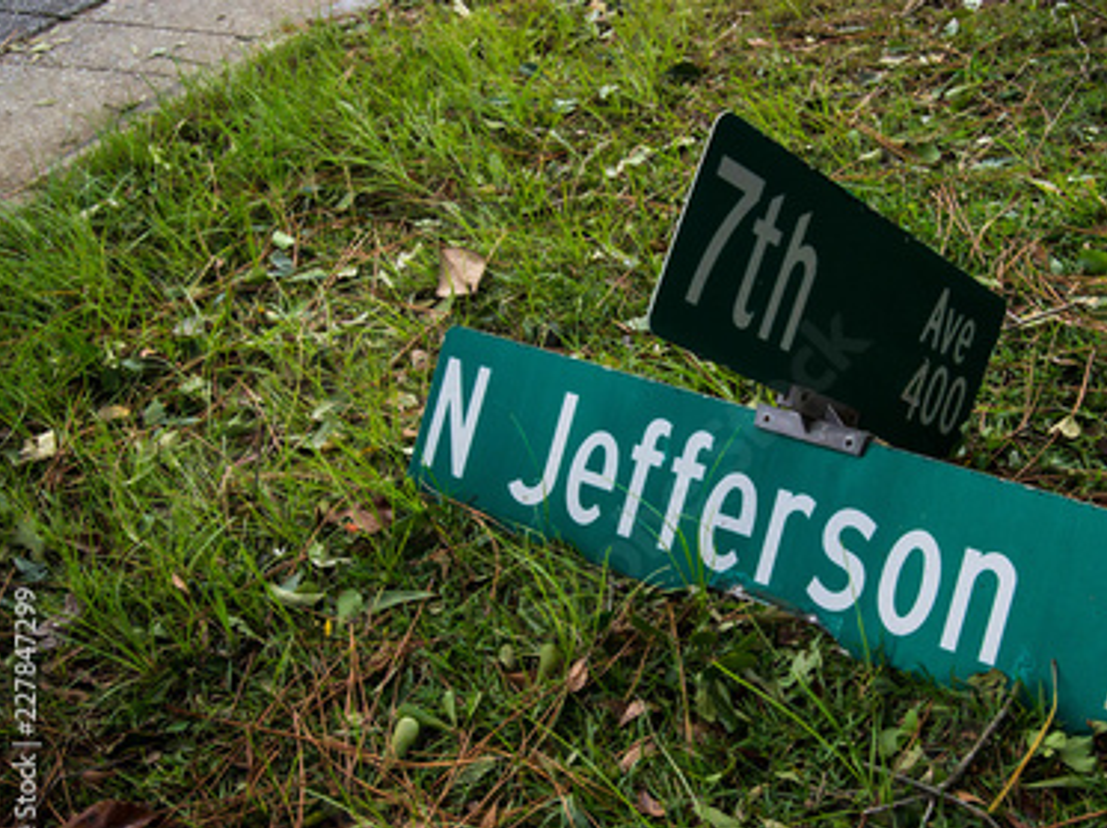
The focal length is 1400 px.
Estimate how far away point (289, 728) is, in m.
1.721
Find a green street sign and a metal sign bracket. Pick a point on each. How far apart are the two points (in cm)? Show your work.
Green street sign: pixel (900, 553), depth ≈ 151.9 cm
Metal sign bracket: pixel (814, 422), depth ≈ 155.1 cm
Difference across the image ≈ 16.9 cm
Depth difference = 155.1 − 151.9 = 3.2 cm
Distance = √(difference across the image² + depth difference²) = √(16.9² + 3.2²) = 17.2 cm
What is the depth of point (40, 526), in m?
2.008
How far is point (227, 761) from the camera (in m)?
1.700
